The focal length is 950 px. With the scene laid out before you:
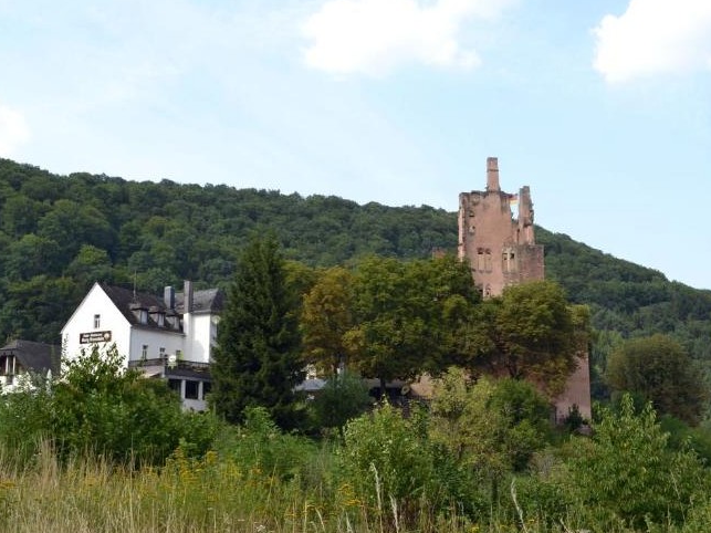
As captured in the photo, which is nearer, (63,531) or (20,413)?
(63,531)

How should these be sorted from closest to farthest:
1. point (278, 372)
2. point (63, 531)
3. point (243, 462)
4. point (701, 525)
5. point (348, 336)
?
1. point (63, 531)
2. point (701, 525)
3. point (243, 462)
4. point (278, 372)
5. point (348, 336)

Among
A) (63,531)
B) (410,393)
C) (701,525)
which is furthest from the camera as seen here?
(410,393)

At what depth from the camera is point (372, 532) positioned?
7892mm

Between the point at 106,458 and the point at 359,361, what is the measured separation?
41.6 m

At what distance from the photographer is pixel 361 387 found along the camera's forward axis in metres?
49.5

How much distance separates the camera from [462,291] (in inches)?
2297

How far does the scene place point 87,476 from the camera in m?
10.9

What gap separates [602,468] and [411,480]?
5547 mm

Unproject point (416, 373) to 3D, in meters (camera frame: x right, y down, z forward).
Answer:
(3.56, 6.25, 55.55)

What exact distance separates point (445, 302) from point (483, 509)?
42566 mm

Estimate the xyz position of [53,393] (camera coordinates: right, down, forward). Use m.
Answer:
(-5.37, 2.25, 16.79)

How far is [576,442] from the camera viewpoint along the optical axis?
68.6 ft

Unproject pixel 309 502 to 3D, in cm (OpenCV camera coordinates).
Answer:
(-46, 232, 930)

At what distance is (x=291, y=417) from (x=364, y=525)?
119 feet

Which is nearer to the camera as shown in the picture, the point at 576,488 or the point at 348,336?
the point at 576,488

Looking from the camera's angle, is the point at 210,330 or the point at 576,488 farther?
the point at 210,330

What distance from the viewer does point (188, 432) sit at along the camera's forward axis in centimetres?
1578

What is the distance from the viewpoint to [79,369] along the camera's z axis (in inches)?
645

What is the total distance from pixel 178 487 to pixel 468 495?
17.1ft

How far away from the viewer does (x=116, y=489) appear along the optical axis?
9.98 meters

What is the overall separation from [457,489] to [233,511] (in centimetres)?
555

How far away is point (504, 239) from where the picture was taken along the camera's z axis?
240 feet
